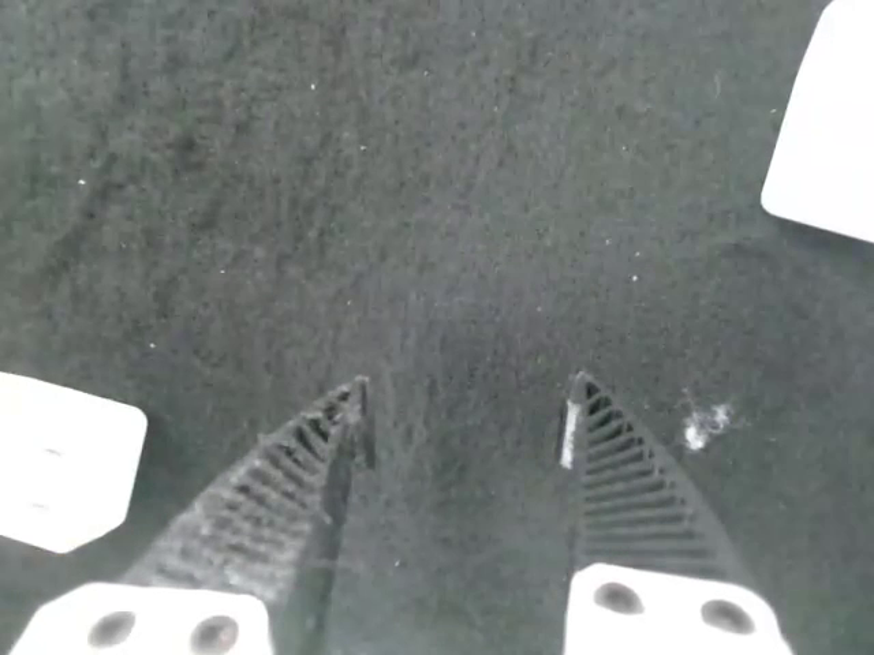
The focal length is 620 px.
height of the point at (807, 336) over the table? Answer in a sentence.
Its height is 0.000 m.
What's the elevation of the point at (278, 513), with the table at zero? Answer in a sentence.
Its height is 0.054 m.
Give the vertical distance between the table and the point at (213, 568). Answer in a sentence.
It's 0.064 m up.
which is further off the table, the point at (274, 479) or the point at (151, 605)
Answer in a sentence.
It's the point at (151, 605).
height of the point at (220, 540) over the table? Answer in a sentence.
Its height is 0.059 m.
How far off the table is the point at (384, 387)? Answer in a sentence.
It's 0.000 m up.
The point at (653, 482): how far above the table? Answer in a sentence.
It's 0.044 m up.
